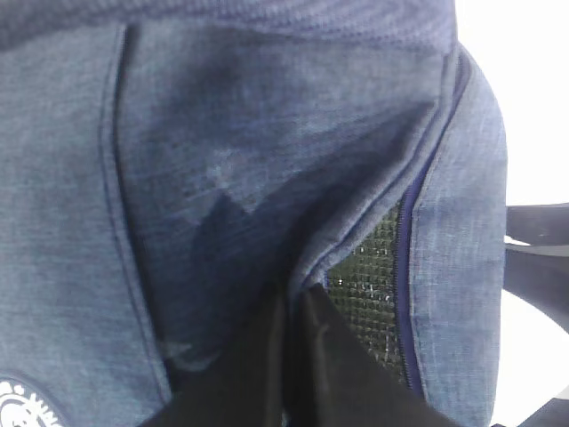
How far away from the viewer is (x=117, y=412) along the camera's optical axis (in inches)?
5.01

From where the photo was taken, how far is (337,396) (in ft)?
0.228

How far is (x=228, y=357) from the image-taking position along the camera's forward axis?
0.081 m

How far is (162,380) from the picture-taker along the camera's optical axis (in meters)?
0.126

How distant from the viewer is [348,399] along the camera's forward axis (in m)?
0.068

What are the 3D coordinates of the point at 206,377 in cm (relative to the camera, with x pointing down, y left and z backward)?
(3.0, 1.3, -7.4)

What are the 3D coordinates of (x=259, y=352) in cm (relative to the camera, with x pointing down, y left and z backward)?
(2.9, 0.5, -8.3)

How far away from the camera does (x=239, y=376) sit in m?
0.074

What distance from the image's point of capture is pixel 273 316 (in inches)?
3.82

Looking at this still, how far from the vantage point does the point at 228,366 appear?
0.078 m
